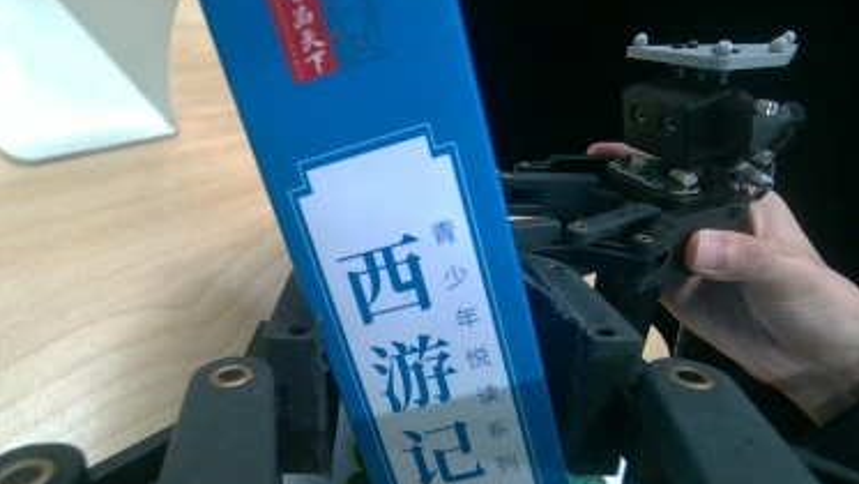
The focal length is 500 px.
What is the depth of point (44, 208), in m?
0.211
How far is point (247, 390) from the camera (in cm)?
6.7
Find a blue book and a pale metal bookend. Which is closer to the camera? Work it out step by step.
Blue book: at (348, 65), depth ~ 6.5 cm
Pale metal bookend: at (47, 56), depth ~ 26.1 cm
Compare the depths: 6.5 < 26.1
Answer: blue book
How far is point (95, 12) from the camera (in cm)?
27.7
